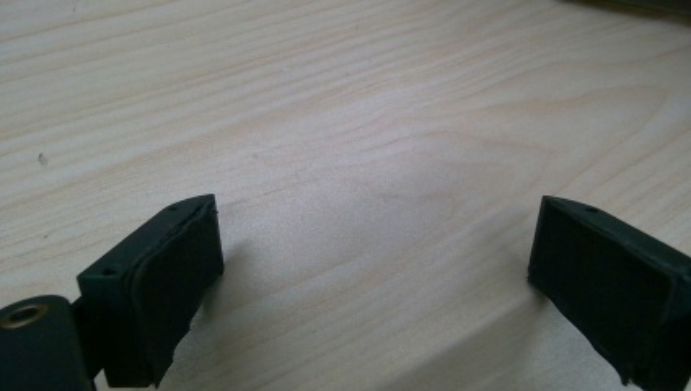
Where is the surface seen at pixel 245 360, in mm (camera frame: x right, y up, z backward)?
(-25, -42, -89)

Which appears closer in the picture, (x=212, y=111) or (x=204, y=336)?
(x=204, y=336)

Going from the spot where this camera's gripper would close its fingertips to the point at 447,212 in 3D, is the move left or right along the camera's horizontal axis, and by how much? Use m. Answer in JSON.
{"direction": "right", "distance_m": 0.022}

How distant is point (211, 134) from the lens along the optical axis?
12.2 cm

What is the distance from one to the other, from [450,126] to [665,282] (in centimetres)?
7.8

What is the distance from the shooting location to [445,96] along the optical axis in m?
0.129

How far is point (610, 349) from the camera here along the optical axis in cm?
6.4

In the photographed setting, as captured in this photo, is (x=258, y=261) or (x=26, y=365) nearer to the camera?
(x=26, y=365)

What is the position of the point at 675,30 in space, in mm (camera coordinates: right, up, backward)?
(135, 68, -144)

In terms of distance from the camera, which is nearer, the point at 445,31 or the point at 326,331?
the point at 326,331

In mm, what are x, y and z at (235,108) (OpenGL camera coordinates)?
(-39, 31, -127)

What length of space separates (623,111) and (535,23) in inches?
1.99

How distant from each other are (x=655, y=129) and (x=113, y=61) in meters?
0.202

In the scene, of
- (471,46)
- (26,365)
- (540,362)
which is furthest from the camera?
(471,46)

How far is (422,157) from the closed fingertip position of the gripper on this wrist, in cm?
2.6

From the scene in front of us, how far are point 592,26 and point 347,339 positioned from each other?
0.514ft

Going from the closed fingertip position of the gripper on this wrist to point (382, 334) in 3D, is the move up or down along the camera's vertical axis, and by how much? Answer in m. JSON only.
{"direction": "down", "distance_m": 0.029}

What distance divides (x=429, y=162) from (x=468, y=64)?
48 millimetres

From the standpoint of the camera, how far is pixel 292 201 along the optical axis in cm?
11.0

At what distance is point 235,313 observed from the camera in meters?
0.095

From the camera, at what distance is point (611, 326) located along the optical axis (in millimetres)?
64

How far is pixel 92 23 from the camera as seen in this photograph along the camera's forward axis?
0.486 ft

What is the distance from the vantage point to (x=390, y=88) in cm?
13.0

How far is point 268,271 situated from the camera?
10.0cm

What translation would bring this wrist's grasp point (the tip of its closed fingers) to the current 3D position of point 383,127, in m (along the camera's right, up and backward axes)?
(0.004, 0.031, -0.009)

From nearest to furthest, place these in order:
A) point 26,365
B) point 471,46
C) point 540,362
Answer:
point 26,365, point 540,362, point 471,46

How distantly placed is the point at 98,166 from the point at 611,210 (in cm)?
16.5
